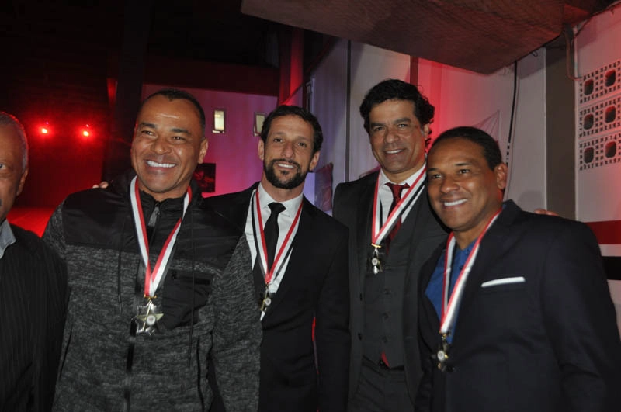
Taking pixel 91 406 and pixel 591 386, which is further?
pixel 91 406

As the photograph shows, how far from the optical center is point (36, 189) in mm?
15352

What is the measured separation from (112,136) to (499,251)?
862cm

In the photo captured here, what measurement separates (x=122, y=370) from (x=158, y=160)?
0.83 m

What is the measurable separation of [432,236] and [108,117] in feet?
55.6

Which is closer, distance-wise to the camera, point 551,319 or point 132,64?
point 551,319

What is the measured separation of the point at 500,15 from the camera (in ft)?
7.05

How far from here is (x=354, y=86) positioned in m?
6.78

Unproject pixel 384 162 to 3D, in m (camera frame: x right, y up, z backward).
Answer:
(0.44, 0.26, -2.40)

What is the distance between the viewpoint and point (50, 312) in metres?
1.50

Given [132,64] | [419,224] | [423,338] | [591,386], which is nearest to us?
[591,386]

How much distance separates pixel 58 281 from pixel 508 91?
11.0 feet

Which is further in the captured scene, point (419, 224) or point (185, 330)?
point (419, 224)

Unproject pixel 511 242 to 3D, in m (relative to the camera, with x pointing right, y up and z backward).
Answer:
(0.73, -0.13, -1.49)

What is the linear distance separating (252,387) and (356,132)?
5461 millimetres

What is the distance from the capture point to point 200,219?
5.89 feet

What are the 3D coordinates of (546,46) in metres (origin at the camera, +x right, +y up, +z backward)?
(1.69, 1.15, -2.93)

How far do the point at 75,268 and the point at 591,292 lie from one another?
1.81 metres

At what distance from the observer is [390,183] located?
245 cm

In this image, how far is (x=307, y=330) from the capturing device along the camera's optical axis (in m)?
2.13

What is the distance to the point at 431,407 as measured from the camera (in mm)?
1595

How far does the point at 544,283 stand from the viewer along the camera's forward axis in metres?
1.36

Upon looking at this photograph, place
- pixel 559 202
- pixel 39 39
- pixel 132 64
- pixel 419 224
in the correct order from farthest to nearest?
pixel 39 39 > pixel 132 64 > pixel 559 202 > pixel 419 224
